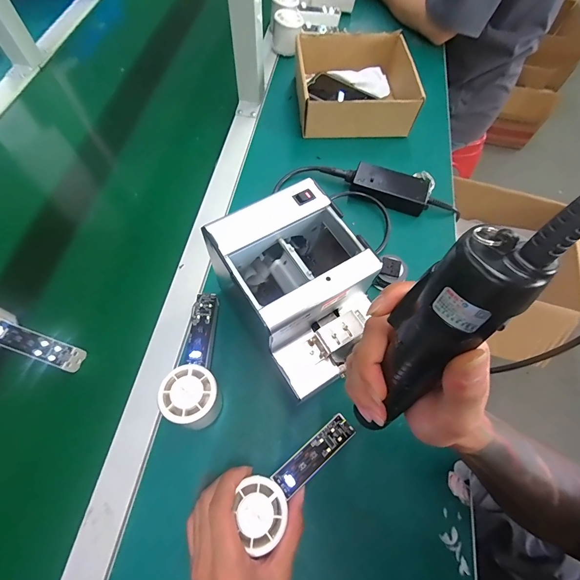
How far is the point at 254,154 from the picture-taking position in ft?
1.837

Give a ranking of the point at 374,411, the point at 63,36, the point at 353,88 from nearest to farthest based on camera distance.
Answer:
the point at 374,411, the point at 353,88, the point at 63,36

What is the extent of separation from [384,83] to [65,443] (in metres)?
0.812

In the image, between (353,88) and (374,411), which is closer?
(374,411)

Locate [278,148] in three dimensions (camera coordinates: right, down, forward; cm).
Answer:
(-2.1, -24.7, 56.2)

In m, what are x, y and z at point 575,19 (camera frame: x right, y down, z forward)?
(1.603, -1.518, 1.809)

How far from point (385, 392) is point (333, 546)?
0.226m

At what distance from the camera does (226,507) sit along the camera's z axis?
0.269m

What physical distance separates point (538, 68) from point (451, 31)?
50.32 inches

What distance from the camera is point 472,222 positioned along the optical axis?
1.035 metres

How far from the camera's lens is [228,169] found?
0.542 m

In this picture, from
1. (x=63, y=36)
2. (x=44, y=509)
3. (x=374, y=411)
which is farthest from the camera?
(x=63, y=36)

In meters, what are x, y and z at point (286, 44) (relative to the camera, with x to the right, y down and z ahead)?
(-0.007, -0.509, 0.668)

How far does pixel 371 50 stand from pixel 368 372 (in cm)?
65.6

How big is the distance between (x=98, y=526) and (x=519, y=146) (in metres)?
2.041

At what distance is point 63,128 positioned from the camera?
73.8 centimetres

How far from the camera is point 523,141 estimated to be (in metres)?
1.523

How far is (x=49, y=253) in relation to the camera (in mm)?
539

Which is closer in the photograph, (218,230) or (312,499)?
(218,230)

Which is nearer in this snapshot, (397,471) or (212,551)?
(212,551)

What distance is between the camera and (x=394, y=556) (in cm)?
32.8

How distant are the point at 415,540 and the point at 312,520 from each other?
107 mm

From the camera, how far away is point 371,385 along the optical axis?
217mm
